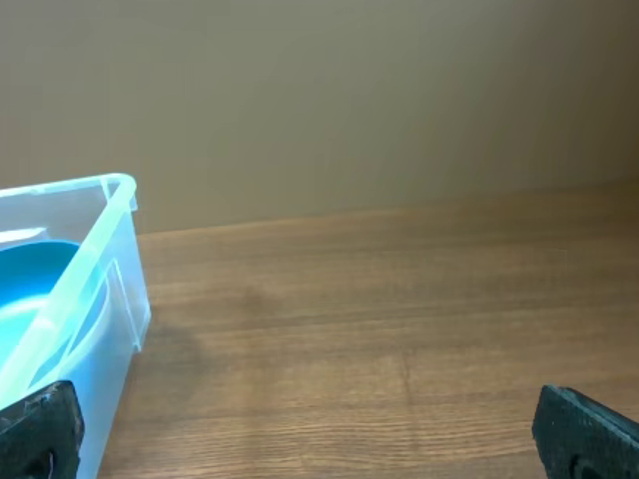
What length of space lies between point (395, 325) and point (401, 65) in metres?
0.312

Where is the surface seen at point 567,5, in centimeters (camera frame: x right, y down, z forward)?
(27.9, -26.4, 52.6)

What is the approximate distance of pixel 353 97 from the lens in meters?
0.569

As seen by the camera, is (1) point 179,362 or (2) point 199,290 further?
(2) point 199,290

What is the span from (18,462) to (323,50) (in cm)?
53.2

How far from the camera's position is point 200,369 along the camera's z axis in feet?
1.278

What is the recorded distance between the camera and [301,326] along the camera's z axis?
16.73 inches

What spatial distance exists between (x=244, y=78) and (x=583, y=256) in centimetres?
41.6

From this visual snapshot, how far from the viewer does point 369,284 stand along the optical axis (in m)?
0.475

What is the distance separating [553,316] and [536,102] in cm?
30.3

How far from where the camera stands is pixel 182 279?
1.707 feet

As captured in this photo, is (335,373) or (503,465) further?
(335,373)

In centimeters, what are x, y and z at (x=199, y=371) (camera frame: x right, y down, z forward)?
(-9.8, 10.6, 38.8)

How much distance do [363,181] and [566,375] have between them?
35.1cm

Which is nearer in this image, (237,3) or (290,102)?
(237,3)

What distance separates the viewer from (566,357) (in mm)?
355

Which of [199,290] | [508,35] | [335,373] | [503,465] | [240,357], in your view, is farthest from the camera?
[508,35]

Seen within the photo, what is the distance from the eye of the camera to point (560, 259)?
1.562 ft

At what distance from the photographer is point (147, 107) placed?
1.855ft

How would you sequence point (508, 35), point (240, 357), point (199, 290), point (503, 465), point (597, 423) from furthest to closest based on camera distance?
point (508, 35) > point (199, 290) > point (240, 357) > point (503, 465) > point (597, 423)

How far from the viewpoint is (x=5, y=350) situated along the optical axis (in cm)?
39.0

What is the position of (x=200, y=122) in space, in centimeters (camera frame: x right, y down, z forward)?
(-14.4, -14.2, 57.6)

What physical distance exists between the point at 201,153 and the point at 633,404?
50.3 cm
